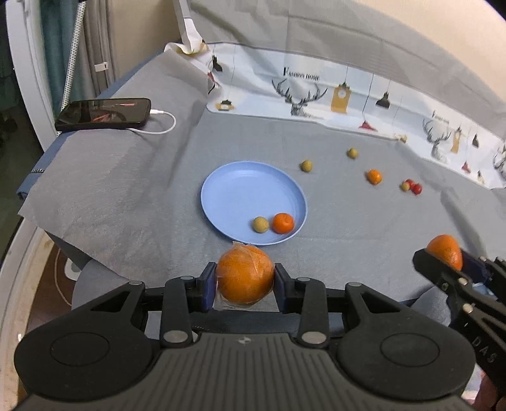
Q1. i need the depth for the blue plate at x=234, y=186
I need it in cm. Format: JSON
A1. {"answer_cm": 45.8}

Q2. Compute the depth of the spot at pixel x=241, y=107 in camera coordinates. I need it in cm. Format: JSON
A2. {"answer_cm": 67.1}

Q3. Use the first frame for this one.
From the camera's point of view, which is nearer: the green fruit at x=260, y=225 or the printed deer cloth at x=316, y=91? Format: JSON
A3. {"answer": "green fruit"}

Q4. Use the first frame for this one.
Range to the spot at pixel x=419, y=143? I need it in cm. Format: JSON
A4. {"answer_cm": 70.7}

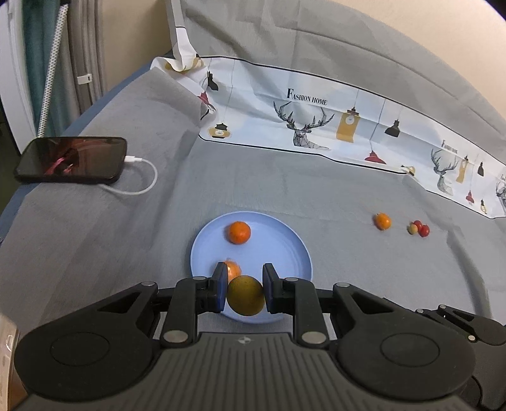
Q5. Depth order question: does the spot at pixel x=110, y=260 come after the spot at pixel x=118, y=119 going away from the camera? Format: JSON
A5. {"answer": false}

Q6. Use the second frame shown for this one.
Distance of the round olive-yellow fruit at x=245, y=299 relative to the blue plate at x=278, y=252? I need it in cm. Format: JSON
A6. {"answer_cm": 28.1}

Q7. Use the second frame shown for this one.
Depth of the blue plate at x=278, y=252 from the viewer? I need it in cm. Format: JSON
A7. {"answer_cm": 39.6}

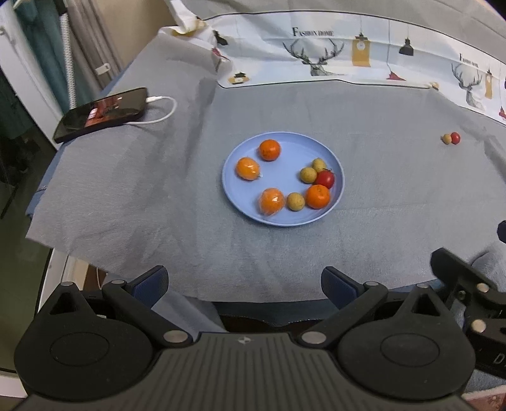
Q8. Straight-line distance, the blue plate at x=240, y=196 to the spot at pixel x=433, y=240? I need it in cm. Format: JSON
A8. {"answer_cm": 33.6}

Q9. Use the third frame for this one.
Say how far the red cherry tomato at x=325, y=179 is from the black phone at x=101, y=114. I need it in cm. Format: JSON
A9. {"answer_cm": 35.6}

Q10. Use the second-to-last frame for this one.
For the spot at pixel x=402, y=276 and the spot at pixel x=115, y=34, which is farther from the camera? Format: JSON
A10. {"answer": "spot at pixel x=115, y=34"}

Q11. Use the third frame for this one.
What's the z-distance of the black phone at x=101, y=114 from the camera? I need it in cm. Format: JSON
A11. {"answer_cm": 27.6}

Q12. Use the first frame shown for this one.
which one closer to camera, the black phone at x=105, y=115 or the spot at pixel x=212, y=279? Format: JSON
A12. {"answer": "spot at pixel x=212, y=279"}

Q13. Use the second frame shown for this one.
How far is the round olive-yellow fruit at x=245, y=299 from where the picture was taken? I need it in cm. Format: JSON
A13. {"answer_cm": 12.2}

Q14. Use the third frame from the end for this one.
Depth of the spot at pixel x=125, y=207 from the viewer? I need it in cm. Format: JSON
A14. {"answer_cm": 27.5}

